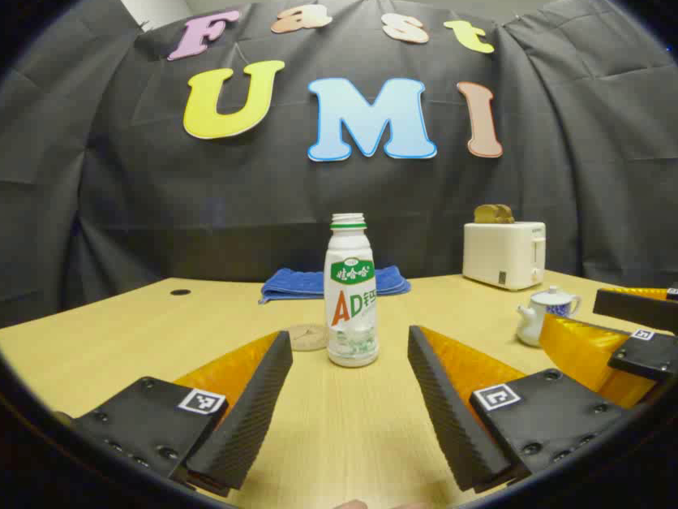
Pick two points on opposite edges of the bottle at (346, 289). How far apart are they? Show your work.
Physical size ≈ 5.4 cm
Edges: (324, 290), (375, 289)
Size in the image = sqrt((375 - 324)^2 + (290 - 289)^2) = 51 px
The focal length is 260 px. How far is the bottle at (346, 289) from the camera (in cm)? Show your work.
Distance = focal length * physical size / size in the image = 260 * 5.4 / 51 = 27.5 cm
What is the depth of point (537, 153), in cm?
62.2
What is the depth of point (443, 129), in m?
0.658
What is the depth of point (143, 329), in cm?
31.8
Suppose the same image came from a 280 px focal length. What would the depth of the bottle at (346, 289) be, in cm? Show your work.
Distance = focal length * physical size / size in the image = 280 * 5.4 / 51 = 29.6 cm
